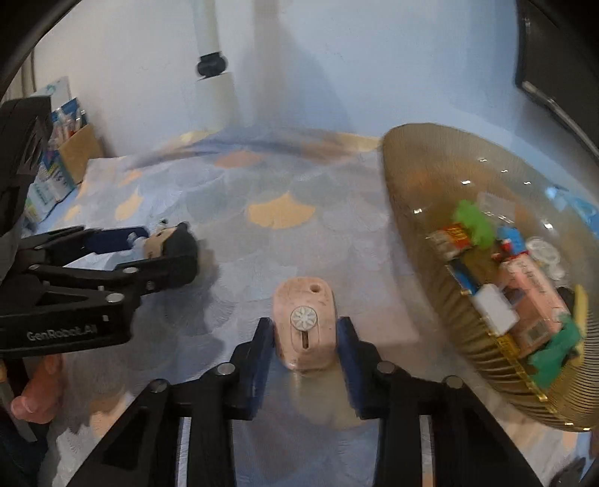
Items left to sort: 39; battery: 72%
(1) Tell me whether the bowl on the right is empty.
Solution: No, the bowl has a mix of small items in it.
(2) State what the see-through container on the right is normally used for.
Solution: Holding food or small items
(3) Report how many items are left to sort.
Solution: 39 items
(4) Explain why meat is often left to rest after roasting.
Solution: Resting lets the juices settle back into the meat so that it stays moist when sliced.
(5) Distance of the ribbed golden bowl at (431, 176) from the lens, in cm? Tell me briefly.
Solution: About 16.4 cm from the camera.
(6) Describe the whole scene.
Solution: Black gripper jaws reach toward a small pink object with a white snowflake-like button on a patterned cloth. A see-through amber bowl full of small colorful items is on the right, and another black gripper is on the left. A pale wall is behind the table.
